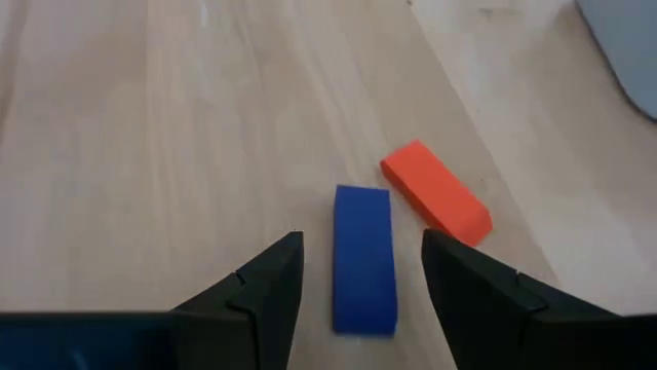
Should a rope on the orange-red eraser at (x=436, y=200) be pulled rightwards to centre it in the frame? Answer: no
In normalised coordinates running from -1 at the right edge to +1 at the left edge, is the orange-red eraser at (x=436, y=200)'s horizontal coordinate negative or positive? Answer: negative
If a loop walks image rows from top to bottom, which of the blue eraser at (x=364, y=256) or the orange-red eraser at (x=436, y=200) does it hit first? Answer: the orange-red eraser
